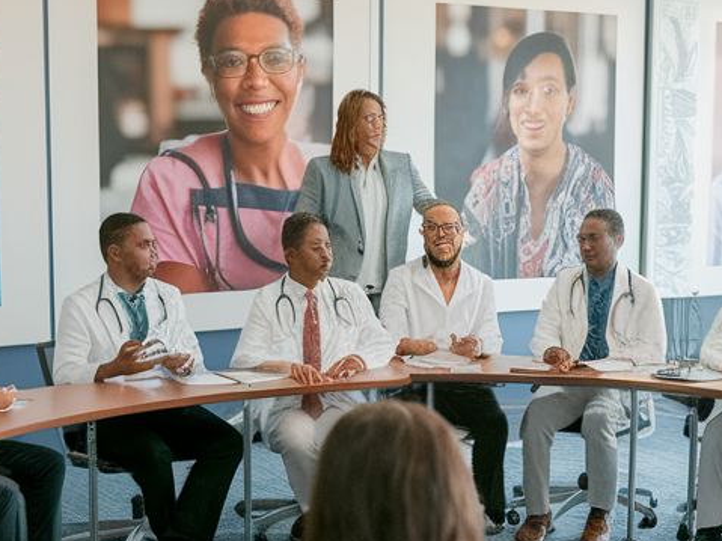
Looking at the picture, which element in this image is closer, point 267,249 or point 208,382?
point 208,382

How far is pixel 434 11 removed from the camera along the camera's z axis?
7722 millimetres

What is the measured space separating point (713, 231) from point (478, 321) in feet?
10.8

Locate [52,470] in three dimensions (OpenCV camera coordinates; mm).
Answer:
(-1124, 732, 4740)

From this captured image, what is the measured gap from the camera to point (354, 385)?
17.1 feet

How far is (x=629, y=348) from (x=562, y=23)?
9.56ft

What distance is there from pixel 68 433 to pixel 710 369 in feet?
8.84

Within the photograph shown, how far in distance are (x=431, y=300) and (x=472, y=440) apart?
2.44ft

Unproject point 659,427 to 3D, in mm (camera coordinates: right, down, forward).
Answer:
(1847, 972, 7995)

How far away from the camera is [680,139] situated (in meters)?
8.66

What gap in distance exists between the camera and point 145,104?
686 centimetres

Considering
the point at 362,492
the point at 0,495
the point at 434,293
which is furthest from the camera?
the point at 434,293

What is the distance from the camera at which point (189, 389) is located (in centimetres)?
503

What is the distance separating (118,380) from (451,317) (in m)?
1.66

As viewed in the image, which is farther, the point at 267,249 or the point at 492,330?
the point at 267,249

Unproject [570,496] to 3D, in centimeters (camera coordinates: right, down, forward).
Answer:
(96, 103, 589)

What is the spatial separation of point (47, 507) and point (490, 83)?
424cm

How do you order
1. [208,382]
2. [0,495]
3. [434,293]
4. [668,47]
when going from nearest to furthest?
[0,495]
[208,382]
[434,293]
[668,47]

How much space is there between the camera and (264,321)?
5.71 m

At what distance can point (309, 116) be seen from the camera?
7.32m

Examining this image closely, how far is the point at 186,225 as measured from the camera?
7.01 m

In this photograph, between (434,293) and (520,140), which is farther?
(520,140)

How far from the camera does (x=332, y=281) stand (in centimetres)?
582
